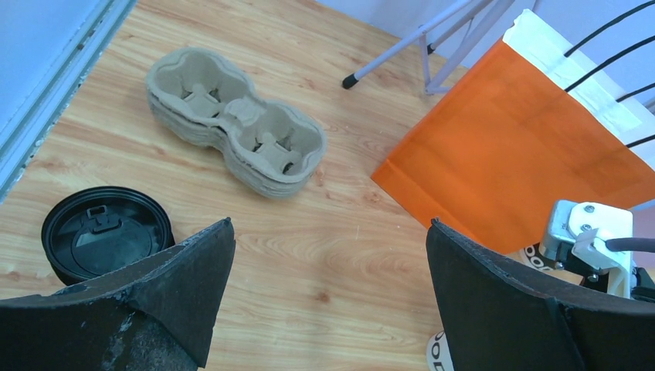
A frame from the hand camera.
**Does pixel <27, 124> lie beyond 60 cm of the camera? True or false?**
False

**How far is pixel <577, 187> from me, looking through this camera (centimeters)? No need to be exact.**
In camera coordinates, pixel <577, 187> has a depth of 35 cm.

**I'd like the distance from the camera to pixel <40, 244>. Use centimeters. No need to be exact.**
From the viewpoint of this photo, pixel <40, 244> is 32 cm away.

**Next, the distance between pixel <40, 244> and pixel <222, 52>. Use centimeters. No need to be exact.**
The vector from pixel <40, 244> to pixel <222, 52> has a length of 36 cm.

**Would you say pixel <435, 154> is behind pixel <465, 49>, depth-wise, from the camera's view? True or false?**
False

